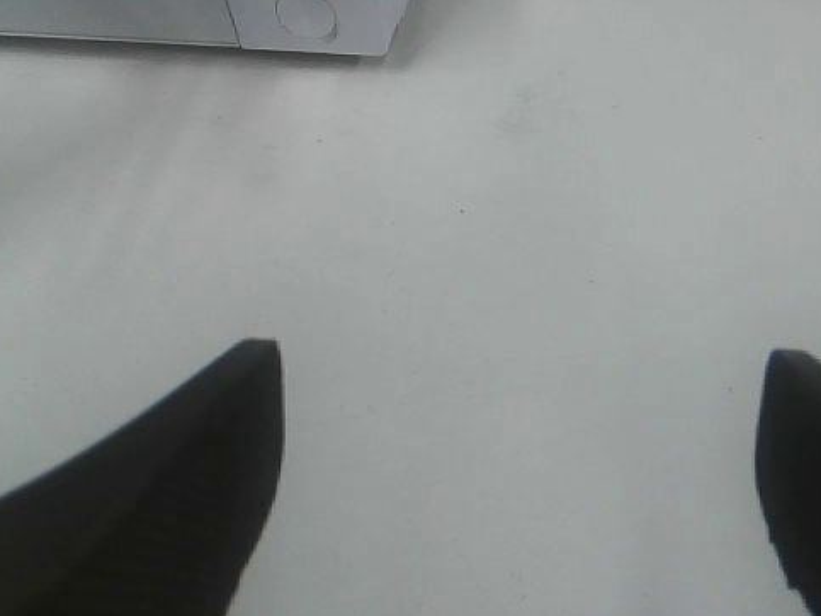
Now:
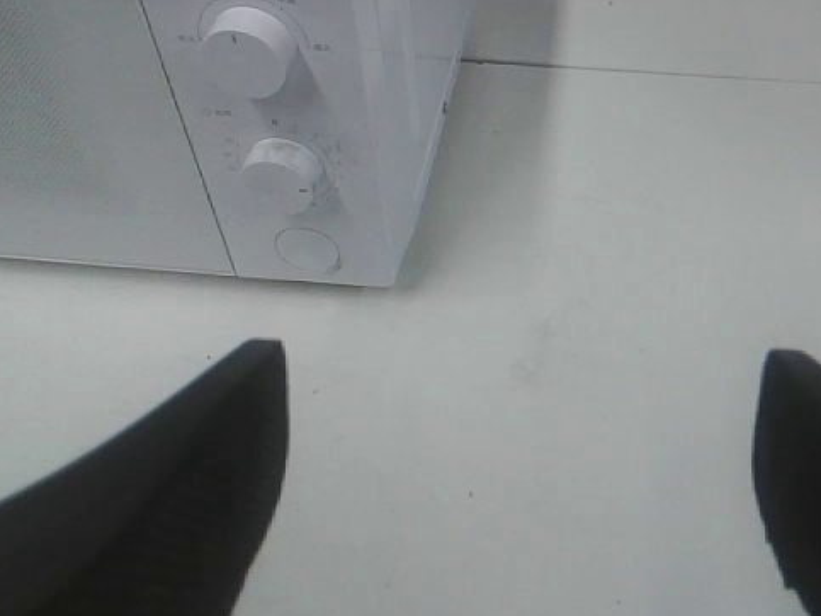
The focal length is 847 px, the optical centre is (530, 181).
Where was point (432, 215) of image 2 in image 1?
[421, 7]
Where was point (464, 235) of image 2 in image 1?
[451, 23]
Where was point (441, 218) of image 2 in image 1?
[429, 10]
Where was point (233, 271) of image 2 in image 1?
[238, 42]
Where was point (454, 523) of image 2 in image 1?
[448, 235]
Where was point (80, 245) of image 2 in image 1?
[95, 19]
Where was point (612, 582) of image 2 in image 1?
[588, 274]
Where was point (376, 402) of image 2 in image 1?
[374, 149]
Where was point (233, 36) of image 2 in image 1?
out of view
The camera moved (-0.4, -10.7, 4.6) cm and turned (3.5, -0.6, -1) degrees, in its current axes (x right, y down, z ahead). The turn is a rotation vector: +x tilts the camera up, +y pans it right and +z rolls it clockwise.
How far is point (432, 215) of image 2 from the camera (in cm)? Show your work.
In image 1: (421, 7)
Lens distortion: small
Without the rotation = (421, 7) rotated by (-3.5, 0.6, 1) degrees = (434, 59)
Parallax in y = 59 - 215 = -156 px
Pixels from centre = 59 - 181 = -122 px
Depth = (focal length * move down - pixels from centre * move ahead) / parallax = (847 * (-10.7) - (-122) * 4.6) / (-156) = (-9062.9 - (-561.2)) / (-156) = -8501.7 / (-156) = 54.5 cm
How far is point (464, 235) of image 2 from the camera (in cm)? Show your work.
In image 1: (451, 23)
Lens distortion: small
Without the rotation = (451, 23) rotated by (-3.5, 0.6, 1) degrees = (463, 75)
Parallax in y = 75 - 235 = -160 px
Pixels from centre = 75 - 181 = -106 px
Depth = (focal length * move down - pixels from centre * move ahead) / parallax = (847 * (-10.7) - (-106) * 4.6) / (-160) = (-9062.9 - (-487.6)) / (-160) = -8575.3 / (-160) = 53.6 cm
